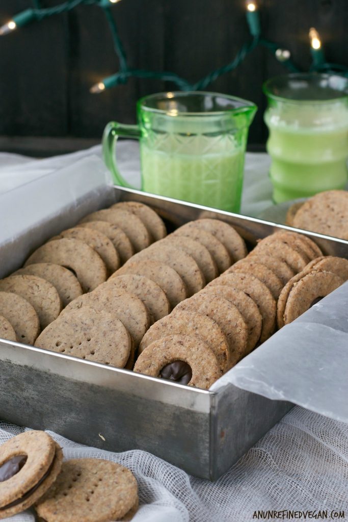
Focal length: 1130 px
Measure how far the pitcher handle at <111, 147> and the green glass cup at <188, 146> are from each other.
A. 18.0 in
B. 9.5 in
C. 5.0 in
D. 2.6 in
D
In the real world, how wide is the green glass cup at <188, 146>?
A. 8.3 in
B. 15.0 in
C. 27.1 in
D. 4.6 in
D
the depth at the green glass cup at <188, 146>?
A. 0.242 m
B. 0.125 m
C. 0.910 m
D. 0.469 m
C
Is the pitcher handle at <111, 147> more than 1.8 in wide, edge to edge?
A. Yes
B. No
B
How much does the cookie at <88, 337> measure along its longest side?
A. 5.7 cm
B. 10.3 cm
A
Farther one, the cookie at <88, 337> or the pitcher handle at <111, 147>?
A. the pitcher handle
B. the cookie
A
